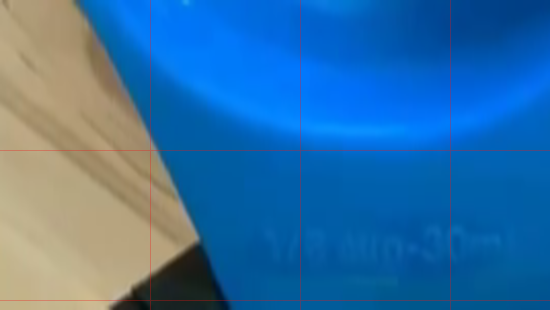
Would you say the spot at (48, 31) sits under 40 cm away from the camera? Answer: yes
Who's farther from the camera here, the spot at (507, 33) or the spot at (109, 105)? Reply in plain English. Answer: The spot at (109, 105) is the farther one.
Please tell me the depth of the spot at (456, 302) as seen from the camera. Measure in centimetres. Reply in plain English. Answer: I'd estimate 7.0 cm.
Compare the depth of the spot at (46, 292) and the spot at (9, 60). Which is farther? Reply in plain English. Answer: My answer is the spot at (46, 292).
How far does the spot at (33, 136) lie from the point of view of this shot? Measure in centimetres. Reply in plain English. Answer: Roughly 16.4 cm.
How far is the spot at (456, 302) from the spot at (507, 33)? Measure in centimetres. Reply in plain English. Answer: About 2.9 cm.
